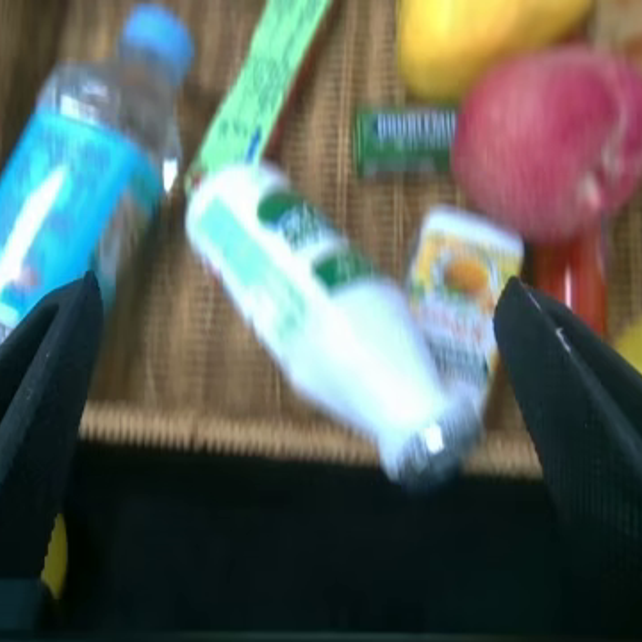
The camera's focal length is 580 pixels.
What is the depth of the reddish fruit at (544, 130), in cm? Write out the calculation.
Actual span ≈ 6.9 cm
Opposite edges: (477, 85), (635, 190)
Span in the image = sqrt((635 - 477)^2 + (190 - 85)^2) = 190 px
Depth = focal length * actual span / span in the image = 580 * 6.9 / 190 = 21.1 cm
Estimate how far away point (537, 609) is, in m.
0.248
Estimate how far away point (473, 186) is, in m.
0.233
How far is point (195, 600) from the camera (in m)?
0.254
